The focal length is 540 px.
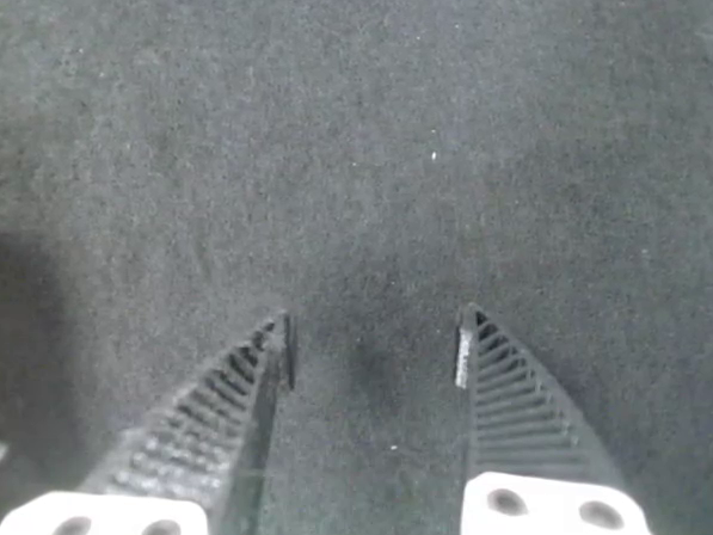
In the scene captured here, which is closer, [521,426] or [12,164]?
[521,426]

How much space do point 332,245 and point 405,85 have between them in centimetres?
4.8

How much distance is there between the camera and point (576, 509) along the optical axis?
0.238 ft

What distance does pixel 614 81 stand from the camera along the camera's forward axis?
5.78 inches

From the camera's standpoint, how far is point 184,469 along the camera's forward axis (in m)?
0.080

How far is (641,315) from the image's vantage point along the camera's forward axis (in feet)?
0.472

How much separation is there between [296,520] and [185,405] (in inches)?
2.65

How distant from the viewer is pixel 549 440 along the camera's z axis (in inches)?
3.47

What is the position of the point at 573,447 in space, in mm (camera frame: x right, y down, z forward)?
(34, 28, 86)

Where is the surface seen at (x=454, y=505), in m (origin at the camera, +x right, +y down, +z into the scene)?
(0.025, 0.062, 0.143)

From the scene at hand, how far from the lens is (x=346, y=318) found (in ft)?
0.474

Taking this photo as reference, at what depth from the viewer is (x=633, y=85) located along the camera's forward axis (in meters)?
0.147

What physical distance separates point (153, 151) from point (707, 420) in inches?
6.41

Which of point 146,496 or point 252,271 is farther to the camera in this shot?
point 252,271

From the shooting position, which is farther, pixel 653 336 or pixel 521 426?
pixel 653 336

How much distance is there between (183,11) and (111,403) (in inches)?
4.26

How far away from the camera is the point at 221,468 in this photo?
0.265 feet

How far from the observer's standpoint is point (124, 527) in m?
0.069

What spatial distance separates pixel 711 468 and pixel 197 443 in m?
0.132

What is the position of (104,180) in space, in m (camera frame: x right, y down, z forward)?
(-0.068, -0.024, 0.146)

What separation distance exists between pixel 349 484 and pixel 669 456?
8.3 cm
